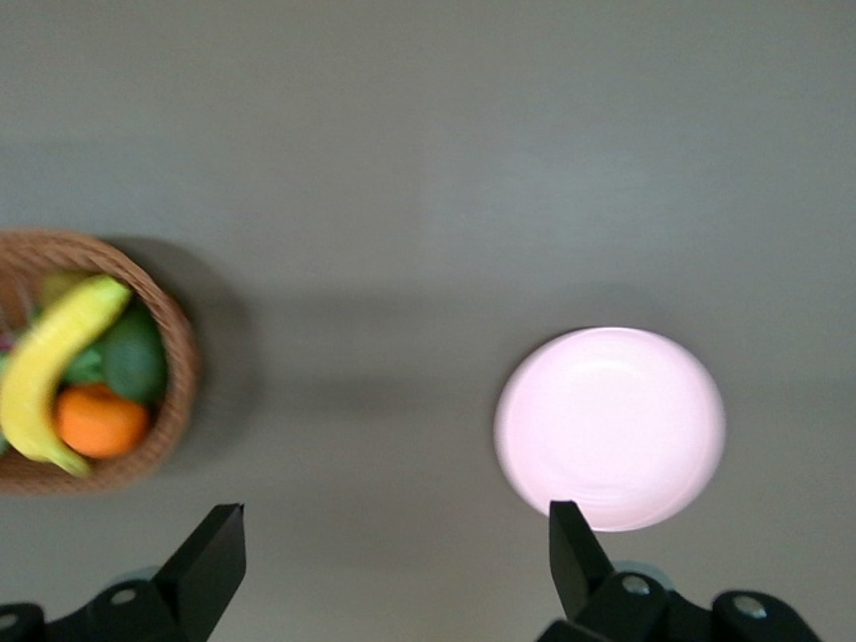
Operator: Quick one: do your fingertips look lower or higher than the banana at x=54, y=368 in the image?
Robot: Lower
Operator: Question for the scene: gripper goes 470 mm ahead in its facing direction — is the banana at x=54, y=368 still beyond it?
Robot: No
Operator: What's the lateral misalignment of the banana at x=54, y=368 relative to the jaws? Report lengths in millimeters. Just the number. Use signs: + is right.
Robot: -312
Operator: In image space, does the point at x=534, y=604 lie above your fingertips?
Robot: No
